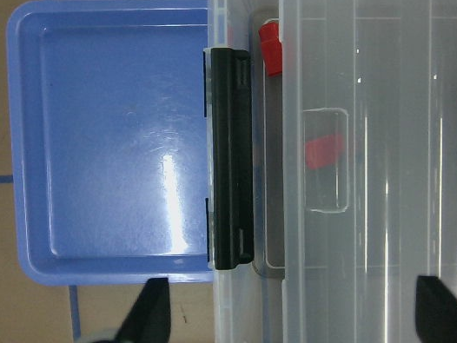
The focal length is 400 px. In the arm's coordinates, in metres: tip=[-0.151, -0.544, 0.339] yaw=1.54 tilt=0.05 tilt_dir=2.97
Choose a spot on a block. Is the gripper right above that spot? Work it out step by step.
Block: at (270, 48)
Where the gripper would land: (272, 168)
Gap right in the image ≈ -0.001 m
Gap up in the image ≈ 0.142 m
Image right, in the arm's axes = (cos(yaw), sin(yaw)) = (cos(1.54), sin(1.54)) = (0.031, 1.000)
Image up, in the arm's axes = (-sin(yaw), cos(yaw)) = (-1.000, 0.031)
Move = gap right × image right + gap up × image up = -0.001 × (0.031, 1.000) + 0.142 × (-1.000, 0.031) = (-0.142, 0.003) m
Target = tip + move = (-0.151, -0.544) + (-0.142, 0.003) = (-0.293, -0.541) m
Distance to move = √((-0.142)² + 0.003²) = 0.142 m
Lined up (within 0.02 m)? 0.142 ≥ 0.02, so no
